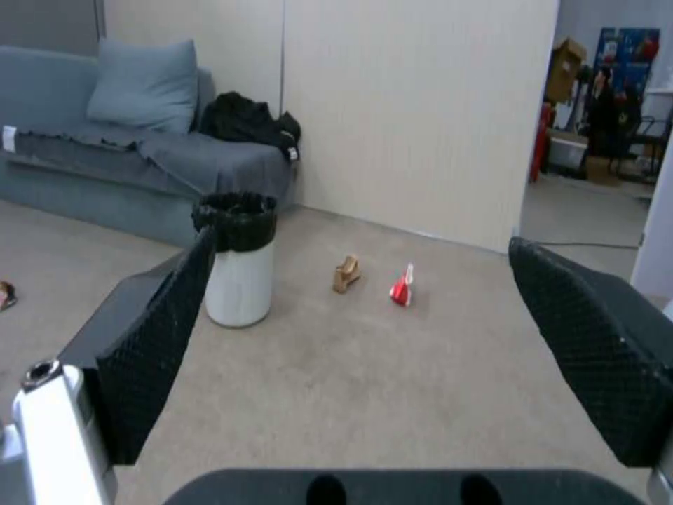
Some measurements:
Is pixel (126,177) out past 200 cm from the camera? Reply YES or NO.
NO
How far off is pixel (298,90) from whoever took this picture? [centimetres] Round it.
That's 192 cm.
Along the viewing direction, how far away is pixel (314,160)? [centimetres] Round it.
I'd say 197 cm.
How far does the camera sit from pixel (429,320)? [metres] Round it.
The camera is 1.13 m from pixel (429,320).
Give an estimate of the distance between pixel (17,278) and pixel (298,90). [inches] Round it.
Somewhere around 54 in.
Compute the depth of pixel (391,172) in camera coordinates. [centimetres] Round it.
That's 182 cm.
